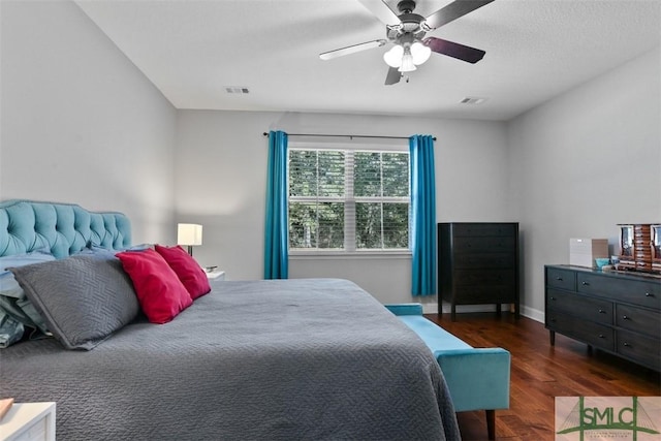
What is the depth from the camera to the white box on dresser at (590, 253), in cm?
312.7
